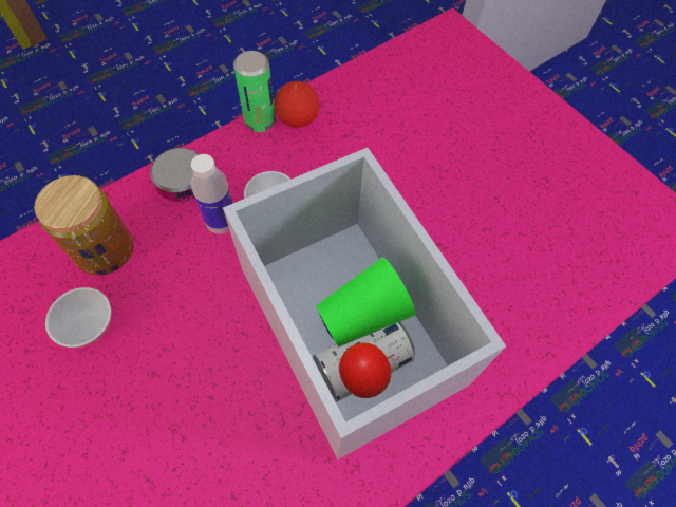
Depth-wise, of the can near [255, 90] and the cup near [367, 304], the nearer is the cup.
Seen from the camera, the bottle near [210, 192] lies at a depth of 0.73 m.
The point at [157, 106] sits 1.99 m from the camera.
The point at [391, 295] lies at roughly 0.65 m from the camera.
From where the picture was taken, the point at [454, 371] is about 0.56 m away.
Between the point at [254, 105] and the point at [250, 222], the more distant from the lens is the point at [254, 105].
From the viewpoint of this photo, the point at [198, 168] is 0.71 m away.
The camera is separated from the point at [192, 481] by 0.67 m.
